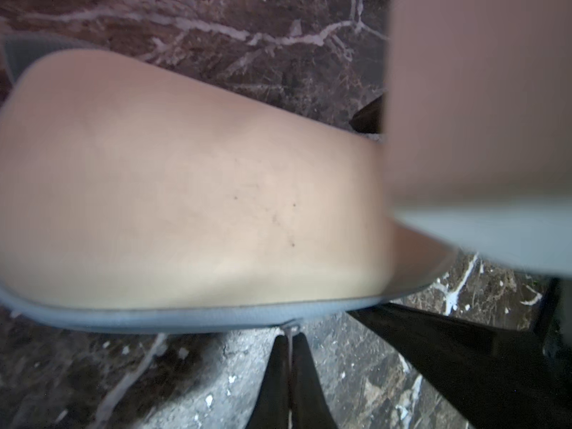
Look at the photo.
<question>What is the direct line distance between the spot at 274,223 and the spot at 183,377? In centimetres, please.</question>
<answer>about 8 cm</answer>
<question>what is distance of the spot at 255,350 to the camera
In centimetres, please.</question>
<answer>about 12 cm</answer>
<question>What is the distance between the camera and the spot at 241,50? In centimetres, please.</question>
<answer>about 13 cm</answer>
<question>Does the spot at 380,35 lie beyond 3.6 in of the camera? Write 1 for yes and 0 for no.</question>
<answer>1</answer>
